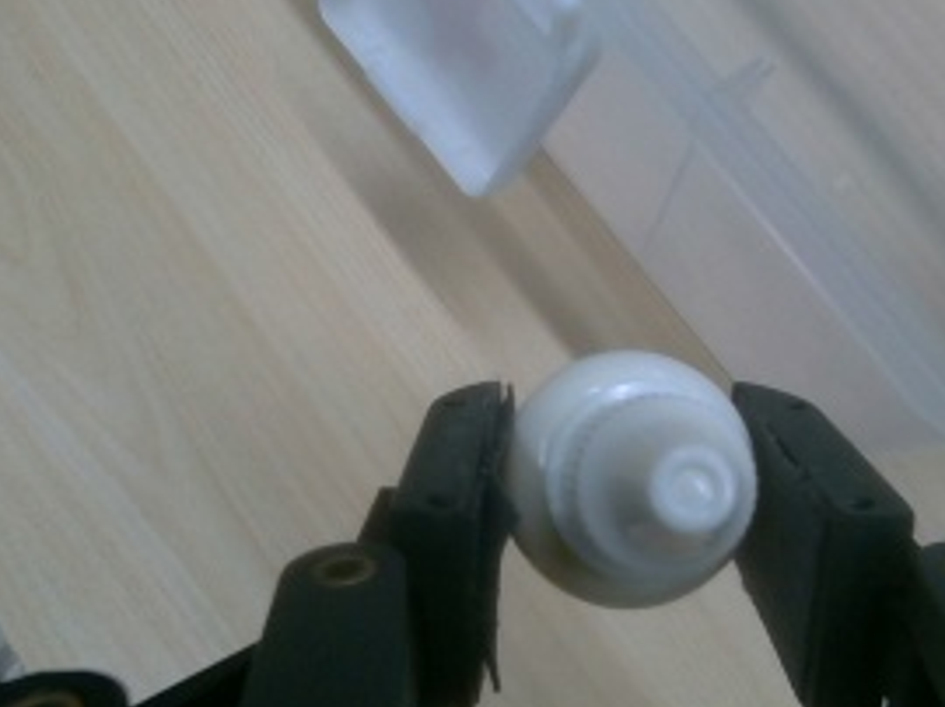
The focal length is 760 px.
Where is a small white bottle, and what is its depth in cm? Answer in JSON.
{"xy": [631, 498], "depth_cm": 7.7}
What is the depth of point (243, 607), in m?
0.221
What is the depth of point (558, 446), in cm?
8.3
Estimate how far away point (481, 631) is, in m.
0.076
